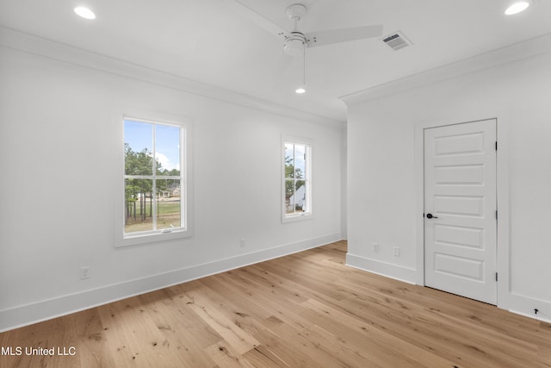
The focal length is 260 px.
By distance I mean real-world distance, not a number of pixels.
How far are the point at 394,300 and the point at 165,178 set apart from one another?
3.27 metres

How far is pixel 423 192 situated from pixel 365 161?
0.97 m

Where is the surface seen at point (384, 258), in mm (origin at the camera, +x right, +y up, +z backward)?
(1625, -1118, -3812)

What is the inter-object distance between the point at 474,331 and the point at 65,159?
4.40 meters

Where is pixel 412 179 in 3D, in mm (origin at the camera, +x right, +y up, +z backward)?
(1895, 59, -3525)

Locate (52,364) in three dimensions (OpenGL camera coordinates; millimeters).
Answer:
(-1704, -1373, -1949)

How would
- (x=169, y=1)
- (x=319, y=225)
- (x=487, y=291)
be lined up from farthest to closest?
(x=319, y=225) > (x=487, y=291) > (x=169, y=1)

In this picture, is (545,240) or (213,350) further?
(545,240)

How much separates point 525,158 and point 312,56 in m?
2.50

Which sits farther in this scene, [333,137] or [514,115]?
[333,137]

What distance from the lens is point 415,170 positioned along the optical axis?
348cm

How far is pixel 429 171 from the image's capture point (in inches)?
132

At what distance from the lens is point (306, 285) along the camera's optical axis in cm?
342

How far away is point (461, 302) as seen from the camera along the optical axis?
291 centimetres

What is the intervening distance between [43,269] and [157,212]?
4.07 ft

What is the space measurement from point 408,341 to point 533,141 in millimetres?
2395

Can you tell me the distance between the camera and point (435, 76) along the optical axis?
128 inches

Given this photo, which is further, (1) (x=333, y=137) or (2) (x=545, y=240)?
(1) (x=333, y=137)

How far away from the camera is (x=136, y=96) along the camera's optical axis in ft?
10.4

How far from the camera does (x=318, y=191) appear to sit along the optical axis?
5.54 metres

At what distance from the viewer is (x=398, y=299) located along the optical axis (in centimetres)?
301

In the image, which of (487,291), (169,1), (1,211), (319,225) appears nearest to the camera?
(169,1)

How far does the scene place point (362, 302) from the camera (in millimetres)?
2941
